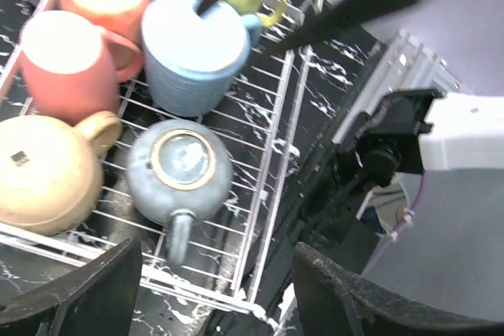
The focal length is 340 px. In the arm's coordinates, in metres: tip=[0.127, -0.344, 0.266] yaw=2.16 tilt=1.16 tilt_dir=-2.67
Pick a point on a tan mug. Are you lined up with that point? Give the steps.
Tan mug: at (34, 173)
Where the gripper would land if it went straight down: (159, 281)
Gap right in the image ≈ -0.108 m
Gap up in the image ≈ 0.069 m
Image right, in the arm's axes = (cos(yaw), sin(yaw)) = (cos(2.16), sin(2.16)) = (-0.556, 0.831)
Image up, in the arm's axes = (-sin(yaw), cos(yaw)) = (-0.831, -0.556)
Move = gap right · image right + gap up · image up = -0.108 · (-0.556, 0.831) + 0.069 · (-0.831, -0.556) = (0.003, -0.128) m
Goal = tip + move = (0.127, -0.344) + (0.003, -0.128) = (0.130, -0.472) m
Distance to move = √(0.003² + (-0.128)²) = 0.128 m
Lined up (within 0.02 m)? 0.128 ≥ 0.02, so no
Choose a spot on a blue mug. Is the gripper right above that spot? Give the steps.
Blue mug: at (195, 54)
Where the gripper would land if it went straight down: (159, 281)
Gap right in the image ≈ 0.008 m
Gap up in the image ≈ 0.194 m
Image right, in the arm's axes = (cos(yaw), sin(yaw)) = (cos(2.16), sin(2.16)) = (-0.556, 0.831)
Image up, in the arm's axes = (-sin(yaw), cos(yaw)) = (-0.831, -0.556)
Move = gap right · image right + gap up · image up = 0.008 · (-0.556, 0.831) + 0.194 · (-0.831, -0.556) = (-0.166, -0.101) m
Goal = tip + move = (0.127, -0.344) + (-0.166, -0.101) = (-0.039, -0.445) m
Distance to move = √((-0.166)² + (-0.101)²) = 0.194 m
Lined up (within 0.02 m)? 0.194 ≥ 0.02, so no
